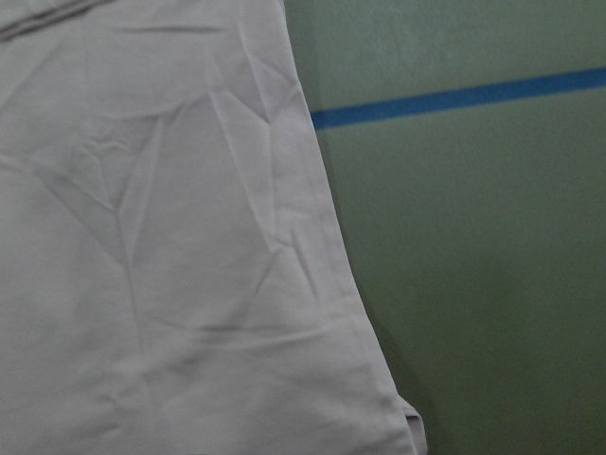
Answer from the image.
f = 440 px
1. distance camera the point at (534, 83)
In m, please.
0.217
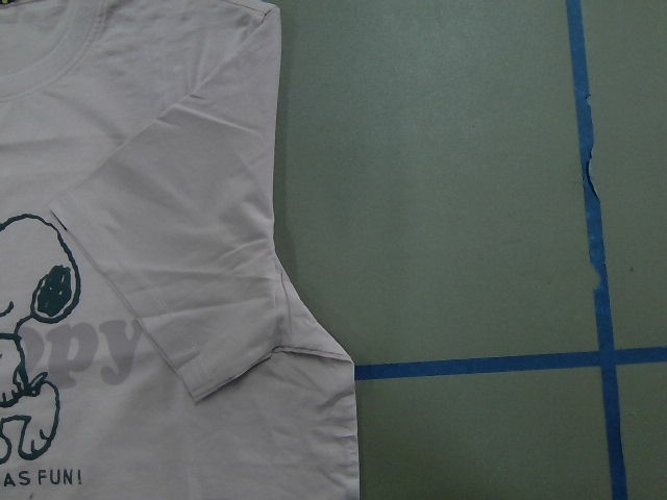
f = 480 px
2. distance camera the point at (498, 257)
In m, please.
0.325
